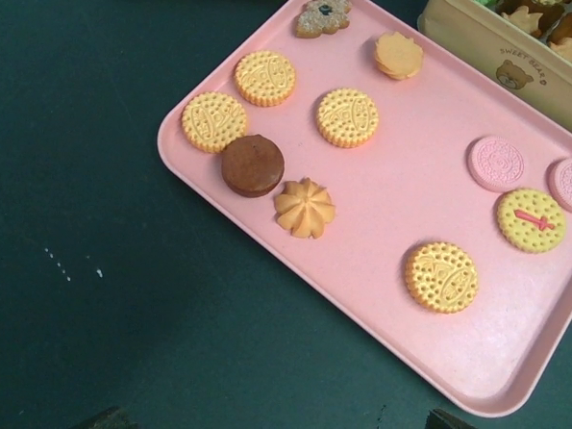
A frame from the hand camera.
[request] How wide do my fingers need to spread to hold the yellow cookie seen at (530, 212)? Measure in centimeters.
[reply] roughly 5.0cm
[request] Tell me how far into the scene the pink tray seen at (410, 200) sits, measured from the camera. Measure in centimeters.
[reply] Approximately 30.6cm.
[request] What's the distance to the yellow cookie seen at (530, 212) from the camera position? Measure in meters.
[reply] The depth is 0.301m.
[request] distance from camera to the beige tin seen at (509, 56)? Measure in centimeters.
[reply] I'd say 31.1cm.
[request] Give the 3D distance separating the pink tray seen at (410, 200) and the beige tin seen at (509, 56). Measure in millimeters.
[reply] Approximately 133mm.
